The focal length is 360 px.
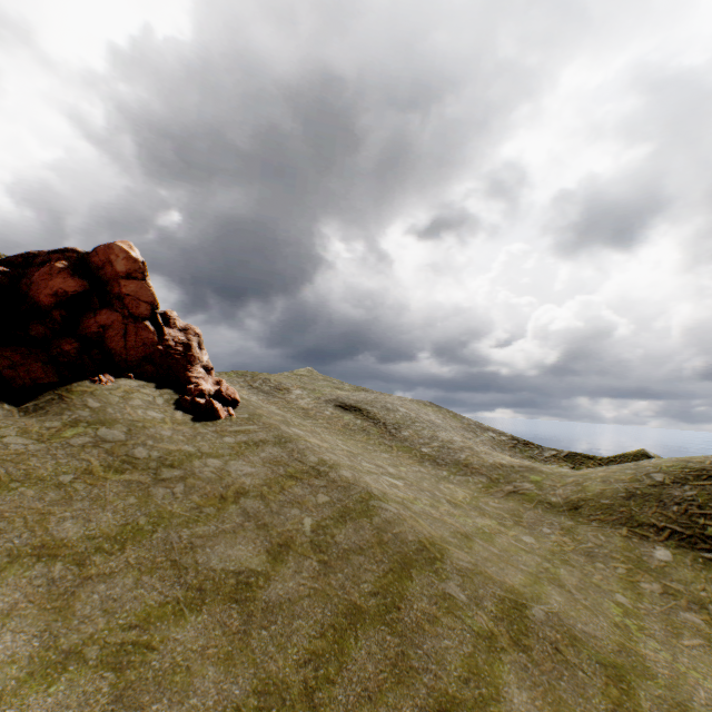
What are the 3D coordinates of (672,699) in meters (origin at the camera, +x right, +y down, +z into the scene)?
(9.45, 10.24, 10.62)

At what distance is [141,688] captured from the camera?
24.6 ft

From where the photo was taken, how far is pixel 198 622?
9.22m

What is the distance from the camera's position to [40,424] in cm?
1446

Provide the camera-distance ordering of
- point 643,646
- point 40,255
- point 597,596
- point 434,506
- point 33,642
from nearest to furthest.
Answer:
point 33,642
point 643,646
point 597,596
point 434,506
point 40,255

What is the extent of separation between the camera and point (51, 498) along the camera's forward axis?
11.3m

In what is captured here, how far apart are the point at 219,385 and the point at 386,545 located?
49.7 feet

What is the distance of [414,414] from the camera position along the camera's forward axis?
45438mm

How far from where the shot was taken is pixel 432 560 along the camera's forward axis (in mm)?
13359

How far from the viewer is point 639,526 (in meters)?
21.6

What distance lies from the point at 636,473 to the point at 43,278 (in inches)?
1607

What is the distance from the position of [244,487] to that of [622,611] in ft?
54.5

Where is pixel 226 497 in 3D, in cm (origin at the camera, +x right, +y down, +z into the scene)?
(-506, 554, 1391)

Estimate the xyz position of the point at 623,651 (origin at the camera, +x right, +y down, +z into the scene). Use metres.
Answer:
(9.17, 10.12, 12.20)

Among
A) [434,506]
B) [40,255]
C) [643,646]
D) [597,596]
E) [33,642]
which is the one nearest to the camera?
[33,642]

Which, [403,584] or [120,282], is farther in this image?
[120,282]

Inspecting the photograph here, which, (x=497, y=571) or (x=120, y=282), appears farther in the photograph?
(x=120, y=282)

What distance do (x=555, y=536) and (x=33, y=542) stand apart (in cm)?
2406

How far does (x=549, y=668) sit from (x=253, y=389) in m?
39.0

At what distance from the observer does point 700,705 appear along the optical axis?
10.6m

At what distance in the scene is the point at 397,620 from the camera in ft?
35.0

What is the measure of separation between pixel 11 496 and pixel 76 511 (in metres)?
1.80

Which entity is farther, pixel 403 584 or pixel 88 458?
pixel 88 458
